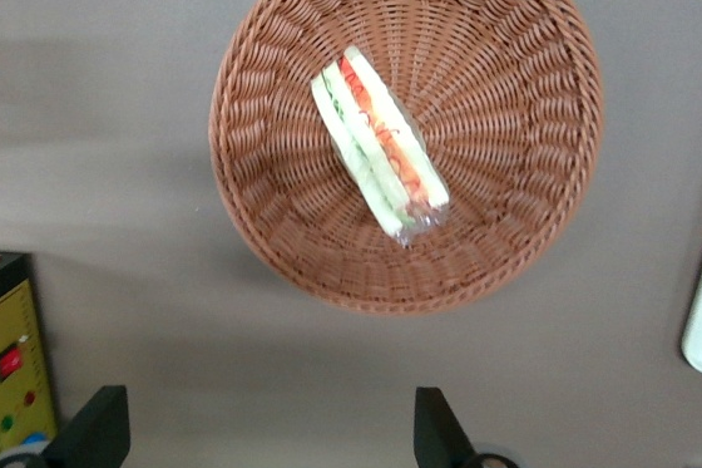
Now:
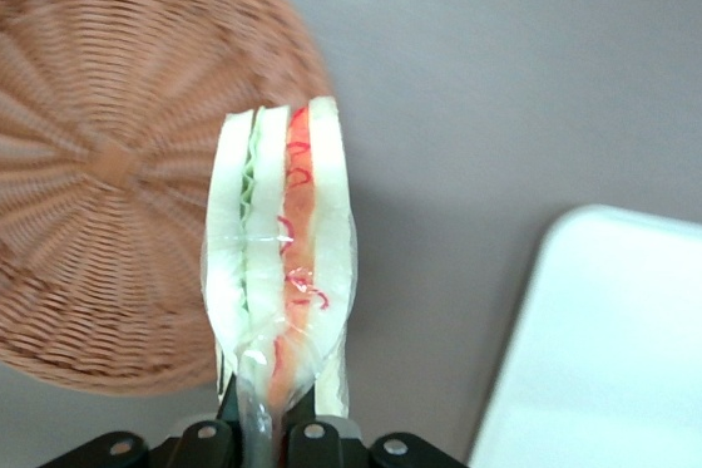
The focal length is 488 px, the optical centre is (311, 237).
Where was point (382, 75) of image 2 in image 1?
[600, 22]
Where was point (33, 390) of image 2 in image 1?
[323, 332]
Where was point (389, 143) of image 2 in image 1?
[608, 76]
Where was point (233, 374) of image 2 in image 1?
on the gripper
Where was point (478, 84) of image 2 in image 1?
[683, 11]
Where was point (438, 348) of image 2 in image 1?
[655, 234]
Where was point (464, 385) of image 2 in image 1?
[679, 261]
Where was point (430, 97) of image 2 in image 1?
[642, 31]
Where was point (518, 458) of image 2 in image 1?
out of view
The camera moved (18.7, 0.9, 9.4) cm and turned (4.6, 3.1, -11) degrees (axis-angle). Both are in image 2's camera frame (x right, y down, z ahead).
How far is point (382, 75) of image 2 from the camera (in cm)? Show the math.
Same point in image 1: (600, 22)
Lens distortion: small
Without the rotation = (600, 22) rotated by (-4.6, -3.1, 11) degrees = (588, 125)
Disparity in x = 588 − 382 = 206 px
Pixels from centre = 588 − 311 = 277 px
Depth = (focal length × move right − pixels from centre × move ahead) ÷ disparity = (488 × 18.7 − 277 × 9.4) ÷ 206 = (9125.6 − 2603.8) ÷ 206 = 6521.8 ÷ 206 = 31.7 cm
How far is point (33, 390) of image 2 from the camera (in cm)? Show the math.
Same point in image 1: (323, 332)
Lens distortion: small
Without the rotation = (323, 332) rotated by (-4.6, -3.1, 11) degrees = (274, 371)
Disparity in x = 274 − 33 = 241 px
Pixels from centre = 274 − 311 = -37 px
Depth = (focal length × move right − pixels from centre × move ahead) ÷ disparity = (488 × 18.7 − (-37) × 9.4) ÷ 241 = (9125.6 − (-347.8)) ÷ 241 = 9473.4 ÷ 241 = 39.3 cm
